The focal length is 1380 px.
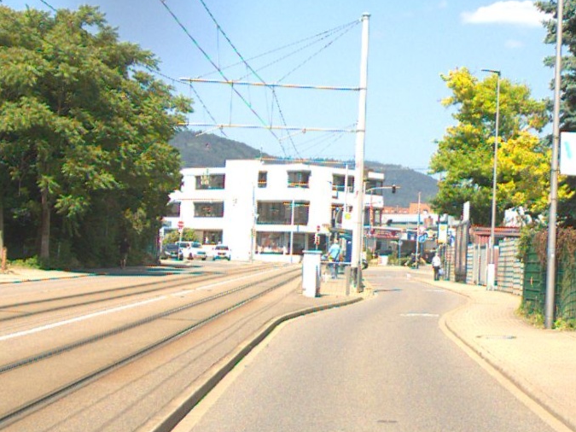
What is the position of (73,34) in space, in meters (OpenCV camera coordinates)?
(-10.29, -8.35, 67.56)

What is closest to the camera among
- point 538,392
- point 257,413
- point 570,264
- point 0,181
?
point 257,413

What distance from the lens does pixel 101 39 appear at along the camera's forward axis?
68029mm

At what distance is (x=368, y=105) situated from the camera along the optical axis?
52.8 m

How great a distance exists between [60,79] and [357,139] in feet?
61.1

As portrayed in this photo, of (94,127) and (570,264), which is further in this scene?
(94,127)

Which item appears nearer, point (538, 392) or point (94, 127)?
point (538, 392)

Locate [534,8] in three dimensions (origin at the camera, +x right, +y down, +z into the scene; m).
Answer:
(6.41, -5.14, 35.60)

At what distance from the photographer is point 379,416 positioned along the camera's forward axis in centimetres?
1300

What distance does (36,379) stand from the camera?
14407 mm

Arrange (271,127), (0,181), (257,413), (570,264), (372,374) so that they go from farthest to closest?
1. (0,181)
2. (271,127)
3. (570,264)
4. (372,374)
5. (257,413)

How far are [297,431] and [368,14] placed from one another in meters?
42.2

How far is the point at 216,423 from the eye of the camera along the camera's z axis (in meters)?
12.5

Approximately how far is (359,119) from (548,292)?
26526 mm

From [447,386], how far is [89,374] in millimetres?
4139

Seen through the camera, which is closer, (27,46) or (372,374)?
(372,374)

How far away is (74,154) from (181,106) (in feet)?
22.5

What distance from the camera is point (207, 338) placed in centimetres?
2189

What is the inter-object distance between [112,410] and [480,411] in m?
3.71

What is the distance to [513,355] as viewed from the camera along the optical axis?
20189mm

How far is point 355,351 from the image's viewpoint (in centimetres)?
2149

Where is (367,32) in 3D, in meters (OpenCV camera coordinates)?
(3.07, -6.70, 53.00)

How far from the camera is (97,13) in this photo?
216 feet
